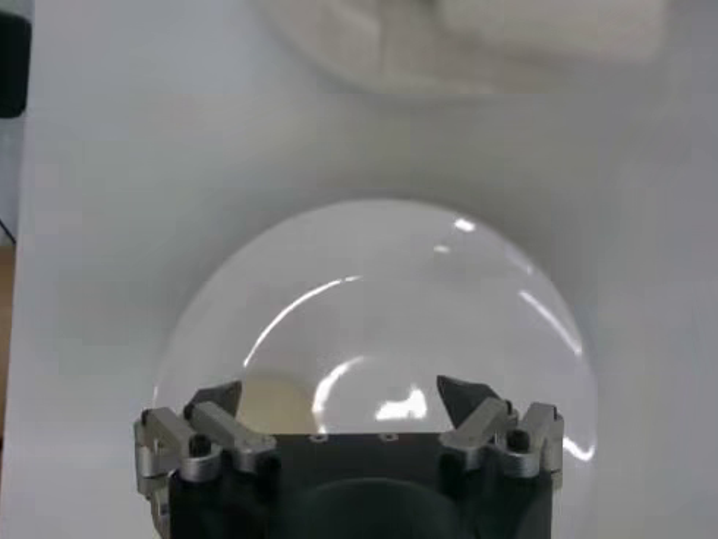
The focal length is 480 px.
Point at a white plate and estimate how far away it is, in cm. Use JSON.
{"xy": [380, 296], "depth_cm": 34.1}
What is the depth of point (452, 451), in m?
0.153
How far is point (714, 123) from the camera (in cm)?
37.3
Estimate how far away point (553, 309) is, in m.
0.335
